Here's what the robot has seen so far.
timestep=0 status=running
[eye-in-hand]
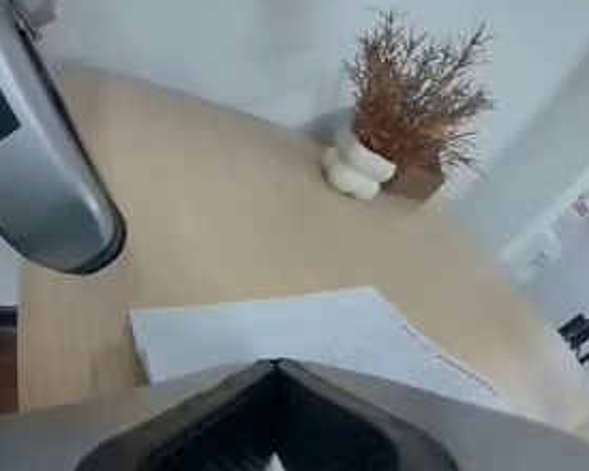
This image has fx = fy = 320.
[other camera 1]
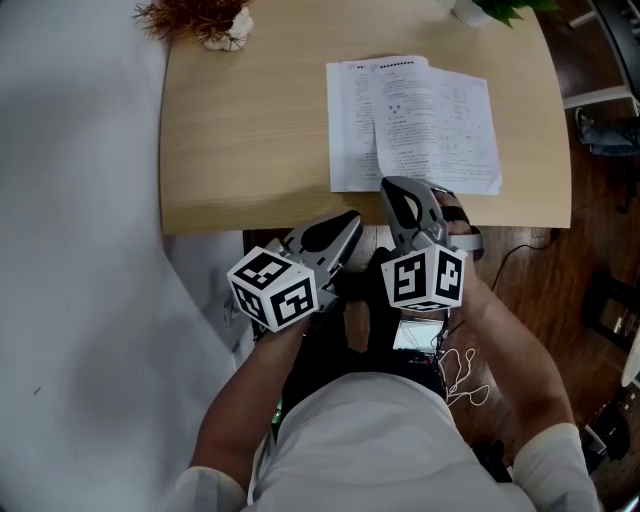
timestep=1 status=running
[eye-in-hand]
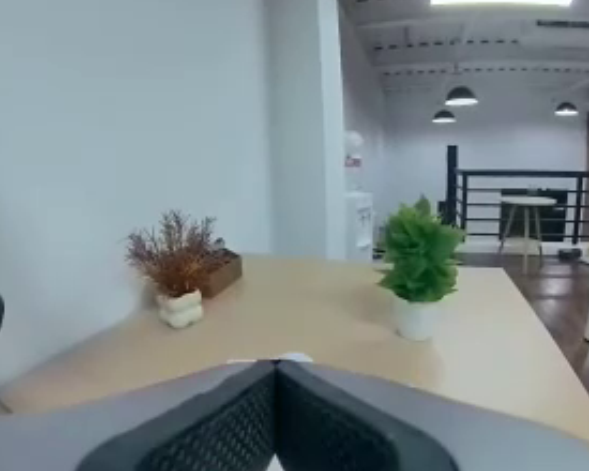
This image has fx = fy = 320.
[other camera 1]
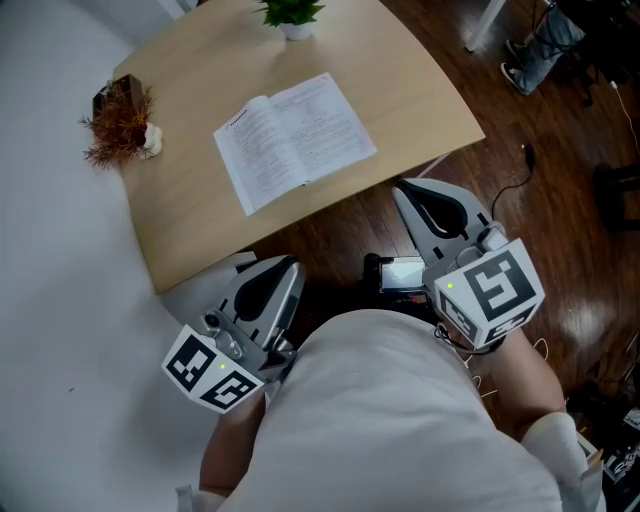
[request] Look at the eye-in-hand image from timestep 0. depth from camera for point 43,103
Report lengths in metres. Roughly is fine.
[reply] About 0.06 m.
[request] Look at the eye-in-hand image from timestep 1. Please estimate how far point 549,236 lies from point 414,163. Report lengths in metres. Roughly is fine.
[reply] roughly 2.43 m
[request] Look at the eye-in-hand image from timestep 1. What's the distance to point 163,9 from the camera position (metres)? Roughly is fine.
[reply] Roughly 0.81 m from the viewpoint.
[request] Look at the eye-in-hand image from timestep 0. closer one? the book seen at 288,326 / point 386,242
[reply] the book seen at 288,326
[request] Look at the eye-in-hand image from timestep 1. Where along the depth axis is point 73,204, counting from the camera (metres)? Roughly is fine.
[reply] Depth: 0.64 m.
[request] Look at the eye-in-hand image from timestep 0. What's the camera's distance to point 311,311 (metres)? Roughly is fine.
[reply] Depth: 0.28 m.
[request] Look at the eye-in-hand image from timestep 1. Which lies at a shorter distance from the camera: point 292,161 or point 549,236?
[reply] Looks like point 292,161.
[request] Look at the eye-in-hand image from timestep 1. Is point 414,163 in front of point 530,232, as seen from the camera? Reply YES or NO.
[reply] NO.
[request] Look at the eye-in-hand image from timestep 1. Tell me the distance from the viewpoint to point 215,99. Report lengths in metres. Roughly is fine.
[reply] 1.13 m from the camera.
